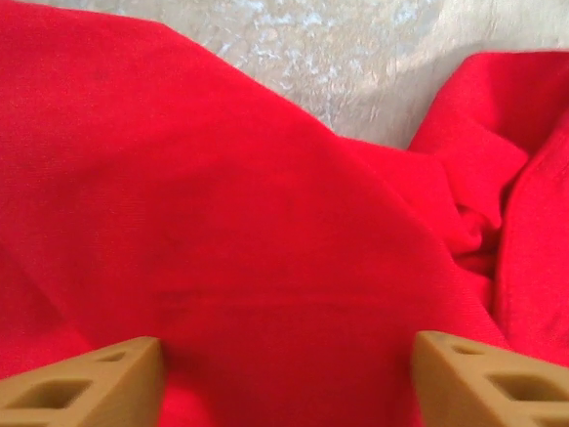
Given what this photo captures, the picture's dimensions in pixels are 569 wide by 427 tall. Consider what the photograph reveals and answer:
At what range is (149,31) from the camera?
10.6 centimetres

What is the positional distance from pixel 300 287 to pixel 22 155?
7.8 cm

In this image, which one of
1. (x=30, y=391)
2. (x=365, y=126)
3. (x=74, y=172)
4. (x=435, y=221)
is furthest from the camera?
(x=365, y=126)

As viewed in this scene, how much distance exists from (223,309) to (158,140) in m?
0.047

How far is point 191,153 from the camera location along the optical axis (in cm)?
10.0

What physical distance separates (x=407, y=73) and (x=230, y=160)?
0.295ft

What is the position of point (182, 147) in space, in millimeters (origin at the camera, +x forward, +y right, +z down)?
(100, -27, -17)

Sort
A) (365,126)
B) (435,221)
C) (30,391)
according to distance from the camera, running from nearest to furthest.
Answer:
(30,391), (435,221), (365,126)

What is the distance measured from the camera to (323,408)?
3.69 inches

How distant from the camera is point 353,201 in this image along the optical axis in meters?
0.099

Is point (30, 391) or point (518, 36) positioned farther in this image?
point (518, 36)

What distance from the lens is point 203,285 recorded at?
97 mm

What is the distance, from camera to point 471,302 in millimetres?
98

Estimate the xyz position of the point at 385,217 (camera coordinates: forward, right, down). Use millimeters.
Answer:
(98, 26, 1)

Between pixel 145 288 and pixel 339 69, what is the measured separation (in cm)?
10.3

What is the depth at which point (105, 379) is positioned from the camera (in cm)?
7.0

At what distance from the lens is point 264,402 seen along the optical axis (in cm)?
9.4

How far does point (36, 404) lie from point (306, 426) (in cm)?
5.9

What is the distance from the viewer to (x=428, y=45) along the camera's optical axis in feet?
0.503

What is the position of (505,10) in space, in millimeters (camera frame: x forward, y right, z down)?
(163, 96, -88)

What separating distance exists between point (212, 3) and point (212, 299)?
10.3 centimetres

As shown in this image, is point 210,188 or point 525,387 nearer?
point 525,387

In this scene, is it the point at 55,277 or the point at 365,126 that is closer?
the point at 55,277
